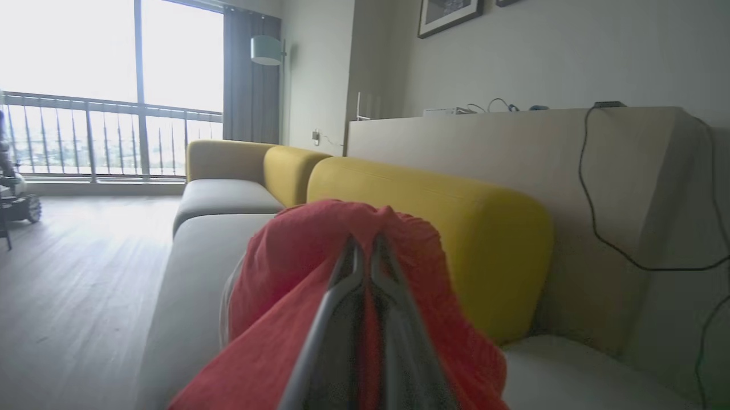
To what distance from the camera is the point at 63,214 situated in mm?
1973

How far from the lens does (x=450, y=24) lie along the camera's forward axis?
51.51 inches

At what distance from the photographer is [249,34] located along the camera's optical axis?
9.341ft

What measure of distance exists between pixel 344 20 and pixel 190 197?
1.41 metres

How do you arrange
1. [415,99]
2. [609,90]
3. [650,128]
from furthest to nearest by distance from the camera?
[415,99] → [609,90] → [650,128]

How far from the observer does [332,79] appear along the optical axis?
6.079ft

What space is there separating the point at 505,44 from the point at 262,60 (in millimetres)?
2210

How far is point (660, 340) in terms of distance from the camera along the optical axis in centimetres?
55.5

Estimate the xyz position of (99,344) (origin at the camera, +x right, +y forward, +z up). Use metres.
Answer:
(-0.886, 0.894, -0.505)

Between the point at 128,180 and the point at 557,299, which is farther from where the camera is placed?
the point at 128,180

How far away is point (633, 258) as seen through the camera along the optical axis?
0.56 metres

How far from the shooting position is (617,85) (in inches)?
30.28

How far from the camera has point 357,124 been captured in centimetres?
160.8

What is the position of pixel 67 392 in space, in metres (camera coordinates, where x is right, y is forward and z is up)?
(-0.821, 0.711, -0.550)

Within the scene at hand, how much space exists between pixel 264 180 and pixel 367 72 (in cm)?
111.3

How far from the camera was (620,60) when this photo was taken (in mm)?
761

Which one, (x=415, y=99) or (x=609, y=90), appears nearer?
(x=609, y=90)

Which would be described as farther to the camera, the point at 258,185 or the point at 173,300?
the point at 258,185

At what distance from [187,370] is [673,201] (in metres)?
0.98

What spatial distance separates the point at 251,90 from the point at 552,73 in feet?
9.18

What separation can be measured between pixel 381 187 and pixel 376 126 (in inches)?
25.59

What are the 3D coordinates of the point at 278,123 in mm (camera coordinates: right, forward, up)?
(-933, 3086, 802)

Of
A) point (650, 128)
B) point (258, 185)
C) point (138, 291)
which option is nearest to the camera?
point (650, 128)
